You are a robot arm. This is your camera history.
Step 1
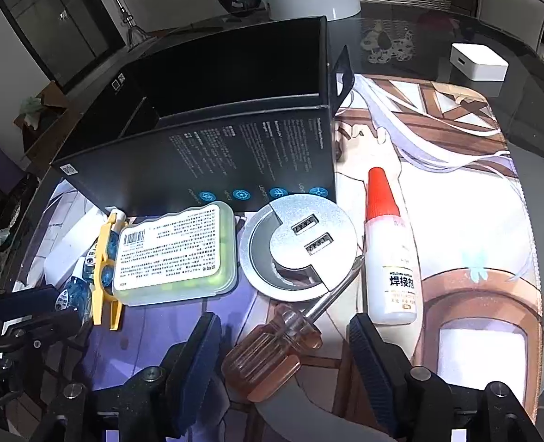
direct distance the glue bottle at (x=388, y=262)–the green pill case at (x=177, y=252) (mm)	110
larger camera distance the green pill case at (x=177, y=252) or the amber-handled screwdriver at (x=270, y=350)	green pill case
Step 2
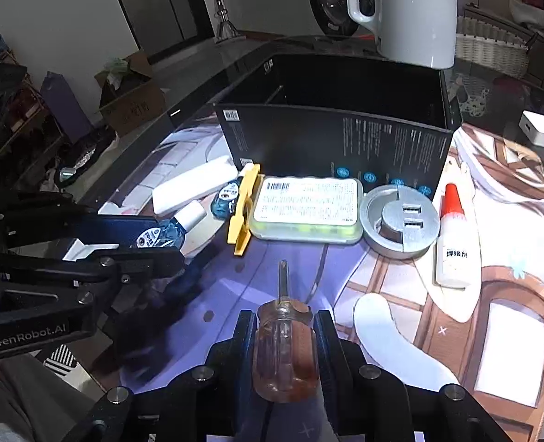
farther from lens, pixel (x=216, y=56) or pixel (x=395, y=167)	pixel (x=216, y=56)
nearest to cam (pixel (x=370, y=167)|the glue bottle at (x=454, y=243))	glue bottle at (x=454, y=243)
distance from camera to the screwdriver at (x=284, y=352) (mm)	103
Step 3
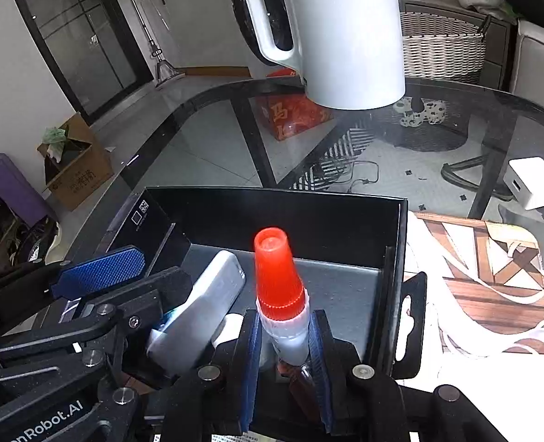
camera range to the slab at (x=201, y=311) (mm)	157
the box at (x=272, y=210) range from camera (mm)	172
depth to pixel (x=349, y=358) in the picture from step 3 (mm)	84
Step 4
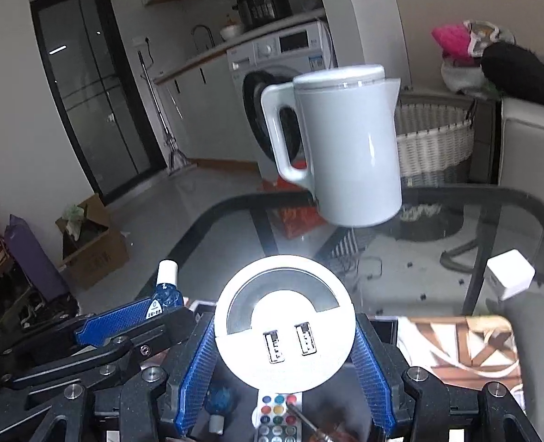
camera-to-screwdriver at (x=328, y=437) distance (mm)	168
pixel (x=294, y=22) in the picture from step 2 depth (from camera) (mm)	1597
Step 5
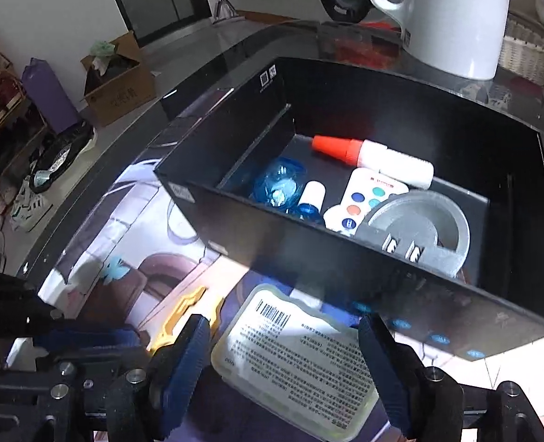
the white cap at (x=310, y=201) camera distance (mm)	169
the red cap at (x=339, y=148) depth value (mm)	184
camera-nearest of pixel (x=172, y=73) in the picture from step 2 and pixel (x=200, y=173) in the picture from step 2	pixel (x=200, y=173) in the picture from step 2
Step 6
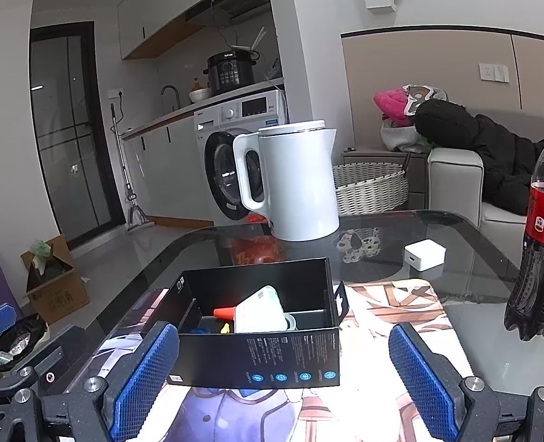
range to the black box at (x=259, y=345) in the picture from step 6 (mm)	213
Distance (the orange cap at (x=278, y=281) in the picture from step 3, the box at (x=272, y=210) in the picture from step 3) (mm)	84
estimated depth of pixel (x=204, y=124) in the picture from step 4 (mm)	2066
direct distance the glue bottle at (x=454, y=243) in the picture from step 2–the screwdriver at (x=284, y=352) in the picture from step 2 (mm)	134
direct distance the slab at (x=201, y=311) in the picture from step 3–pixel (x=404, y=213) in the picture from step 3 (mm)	124
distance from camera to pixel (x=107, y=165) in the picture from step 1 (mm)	143
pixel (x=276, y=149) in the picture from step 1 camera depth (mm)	125
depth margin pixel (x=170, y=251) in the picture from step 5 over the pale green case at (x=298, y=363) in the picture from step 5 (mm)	69
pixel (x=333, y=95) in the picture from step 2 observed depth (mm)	277
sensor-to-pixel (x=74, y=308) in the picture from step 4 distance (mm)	688
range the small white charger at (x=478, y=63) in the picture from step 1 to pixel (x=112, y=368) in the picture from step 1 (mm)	400
